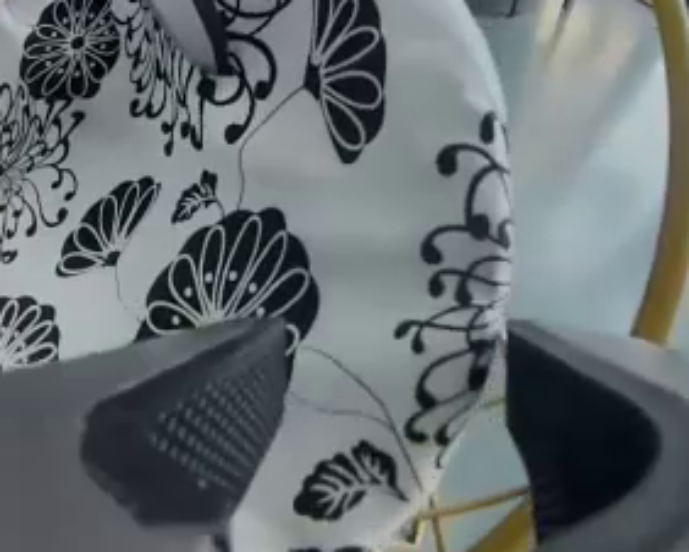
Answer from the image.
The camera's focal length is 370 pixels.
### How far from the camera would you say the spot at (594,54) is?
~935 millimetres.

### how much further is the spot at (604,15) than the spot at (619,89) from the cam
~219 millimetres.

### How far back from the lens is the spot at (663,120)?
~783 millimetres.

